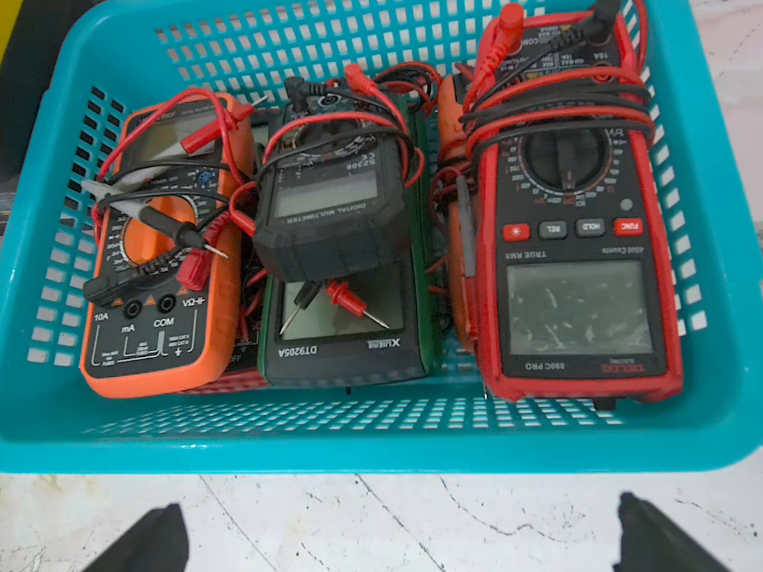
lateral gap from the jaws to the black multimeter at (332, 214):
2.7 centimeters left
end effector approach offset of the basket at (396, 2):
25.9 centimeters
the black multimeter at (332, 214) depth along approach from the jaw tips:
11.8 centimeters
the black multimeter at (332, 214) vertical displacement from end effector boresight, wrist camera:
2.1 centimeters up
